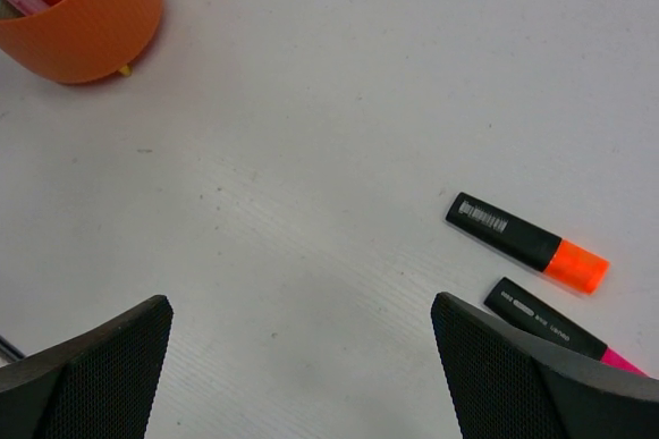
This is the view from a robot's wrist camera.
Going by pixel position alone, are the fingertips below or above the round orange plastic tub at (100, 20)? below
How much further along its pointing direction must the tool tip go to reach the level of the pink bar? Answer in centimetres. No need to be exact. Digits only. 4
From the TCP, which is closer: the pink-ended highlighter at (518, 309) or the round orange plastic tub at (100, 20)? pink-ended highlighter
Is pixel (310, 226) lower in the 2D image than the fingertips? no
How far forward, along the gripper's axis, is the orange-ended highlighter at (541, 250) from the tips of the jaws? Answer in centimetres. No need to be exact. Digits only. 10
